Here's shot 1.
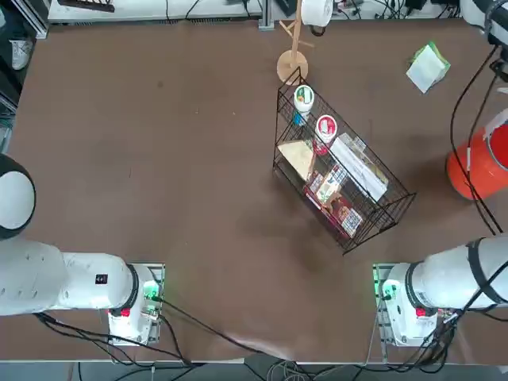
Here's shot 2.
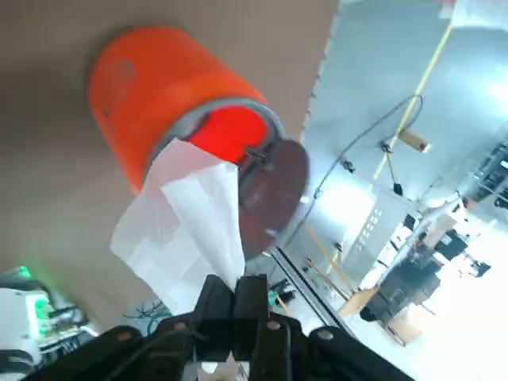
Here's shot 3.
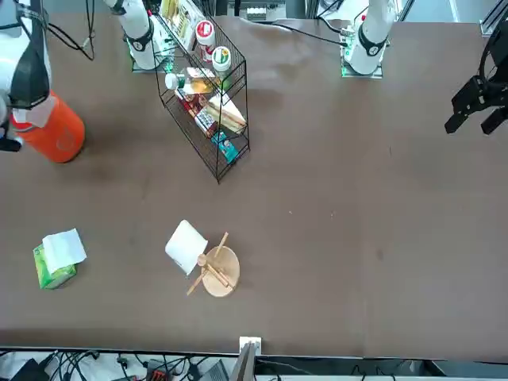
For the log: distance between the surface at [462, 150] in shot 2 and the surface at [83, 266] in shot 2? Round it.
4.3 m.

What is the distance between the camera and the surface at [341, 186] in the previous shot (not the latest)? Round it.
2.6 m.

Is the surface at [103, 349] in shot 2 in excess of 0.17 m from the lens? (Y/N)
N.

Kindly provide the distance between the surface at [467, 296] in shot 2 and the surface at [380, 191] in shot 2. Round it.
2.7 m.

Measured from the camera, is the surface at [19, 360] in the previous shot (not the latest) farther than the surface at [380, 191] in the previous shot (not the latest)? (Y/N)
N.

